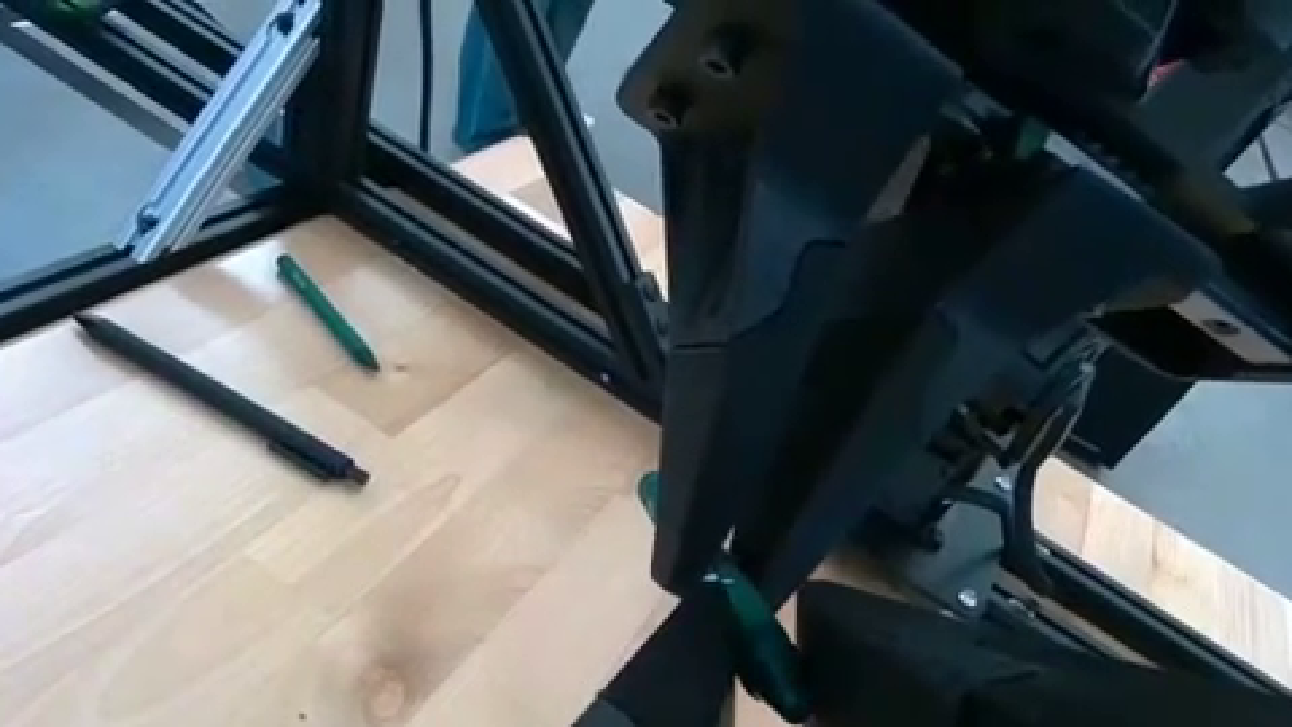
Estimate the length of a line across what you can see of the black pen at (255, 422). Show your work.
True size ≈ 14.4 cm
Opposite edges: (77, 320), (362, 483)
Size in pixels = √((362 − 77)² + (483 − 320)²) = 328 px
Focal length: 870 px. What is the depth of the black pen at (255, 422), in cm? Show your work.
Depth = focal length × true size ÷ size in pixels = 870 × 14.4 ÷ 328 = 38.2 cm
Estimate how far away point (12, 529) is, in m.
0.30
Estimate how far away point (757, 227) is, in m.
0.11
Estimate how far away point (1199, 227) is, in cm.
13.8
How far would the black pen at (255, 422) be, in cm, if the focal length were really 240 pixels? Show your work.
Depth = focal length × true size ÷ size in pixels = 240 × 14.4 ÷ 328 = 10.5 cm
